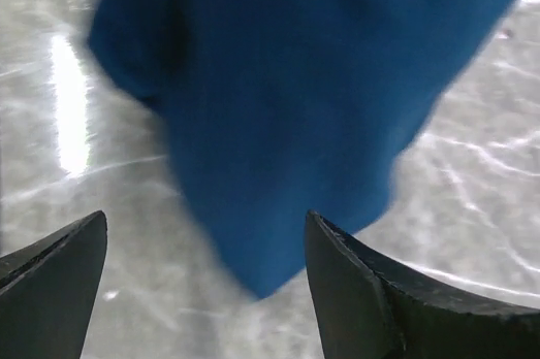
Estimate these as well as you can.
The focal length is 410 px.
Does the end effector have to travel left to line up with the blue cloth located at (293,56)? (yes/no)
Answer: No.
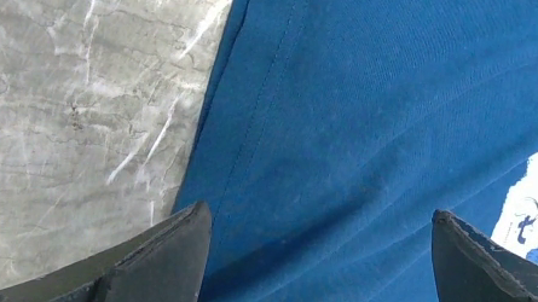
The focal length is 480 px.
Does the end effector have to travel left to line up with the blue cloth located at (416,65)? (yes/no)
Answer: No.
